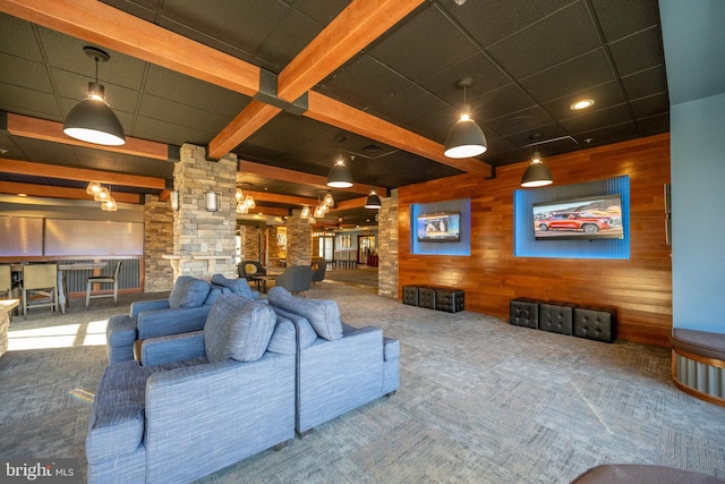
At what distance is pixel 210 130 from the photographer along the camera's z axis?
13.9 feet

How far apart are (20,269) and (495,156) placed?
28.9 ft

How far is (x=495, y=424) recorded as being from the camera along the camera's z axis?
229cm

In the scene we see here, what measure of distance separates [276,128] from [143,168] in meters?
4.03

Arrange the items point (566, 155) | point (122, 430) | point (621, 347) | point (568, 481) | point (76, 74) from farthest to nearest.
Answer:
point (566, 155) > point (621, 347) > point (76, 74) > point (568, 481) > point (122, 430)

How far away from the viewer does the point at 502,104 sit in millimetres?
3455

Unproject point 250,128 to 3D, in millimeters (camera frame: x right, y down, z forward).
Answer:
(-1321, -1341, 3613)

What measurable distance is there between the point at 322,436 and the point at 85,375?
2750 millimetres

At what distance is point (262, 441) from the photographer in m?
1.90

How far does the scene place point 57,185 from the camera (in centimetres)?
809

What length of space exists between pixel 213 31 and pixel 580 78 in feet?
10.8

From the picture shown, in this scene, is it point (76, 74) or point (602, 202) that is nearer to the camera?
point (76, 74)

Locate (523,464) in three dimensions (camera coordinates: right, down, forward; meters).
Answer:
(0.99, 1.37, 1.88)

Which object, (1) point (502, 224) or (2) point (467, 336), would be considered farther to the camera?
(1) point (502, 224)

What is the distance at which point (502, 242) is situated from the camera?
5.96m

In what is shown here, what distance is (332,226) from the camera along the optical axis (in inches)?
695

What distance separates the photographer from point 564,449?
202 cm

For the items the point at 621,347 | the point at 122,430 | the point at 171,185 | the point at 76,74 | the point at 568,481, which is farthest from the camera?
the point at 171,185

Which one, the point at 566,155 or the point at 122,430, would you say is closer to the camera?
the point at 122,430

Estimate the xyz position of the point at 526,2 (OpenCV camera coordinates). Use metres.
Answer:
(1.09, -1.60, 2.04)

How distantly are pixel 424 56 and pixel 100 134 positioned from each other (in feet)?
9.22

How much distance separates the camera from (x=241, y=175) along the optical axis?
679 centimetres

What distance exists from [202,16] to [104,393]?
2562 millimetres
